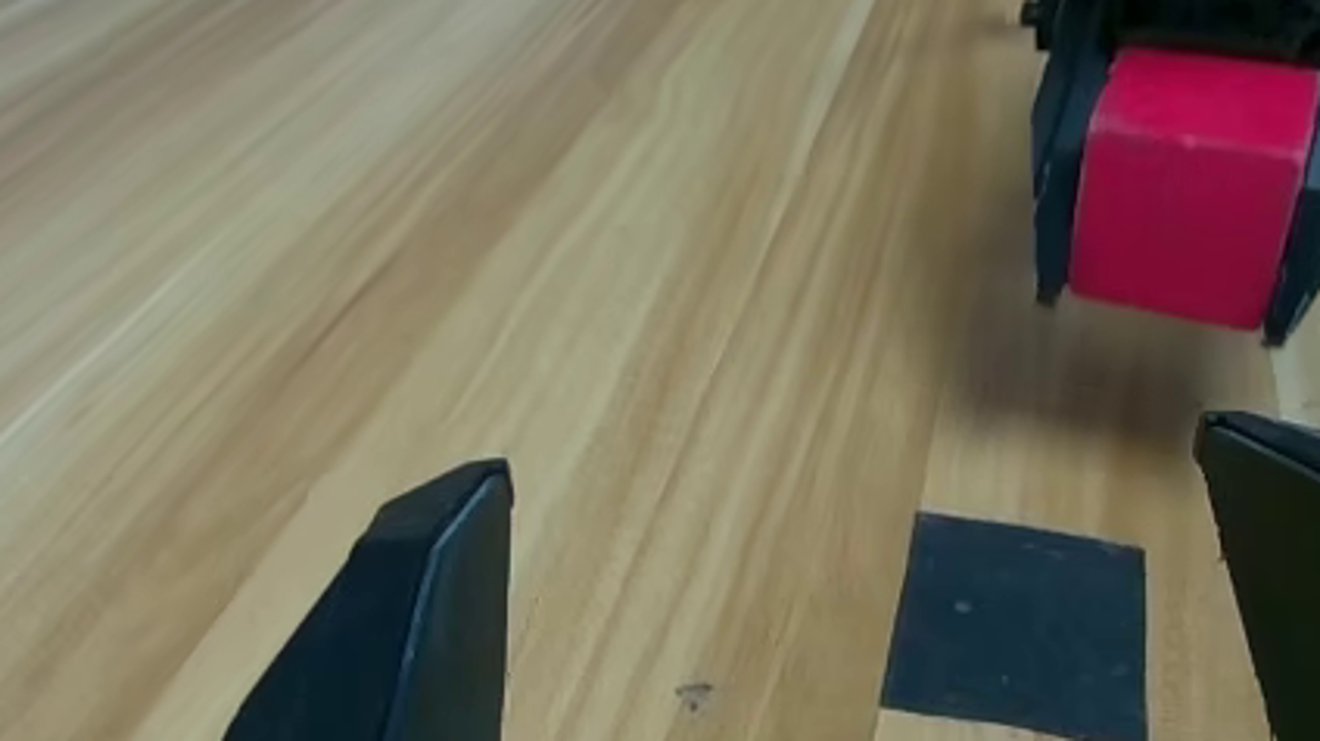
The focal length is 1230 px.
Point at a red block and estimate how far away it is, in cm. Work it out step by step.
Location: (1200, 141)
Edge pixels: (1164, 309), (1217, 56)
Span in the image = √((1217 - 1164)² + (309 - 56)²) = 258 px
Actual span ≈ 5.1 cm
Depth = focal length × actual span / span in the image = 1230 × 5.1 / 258 = 24.3 cm
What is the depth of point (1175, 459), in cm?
28.5
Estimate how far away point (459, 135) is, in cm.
42.2
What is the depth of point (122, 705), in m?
0.239
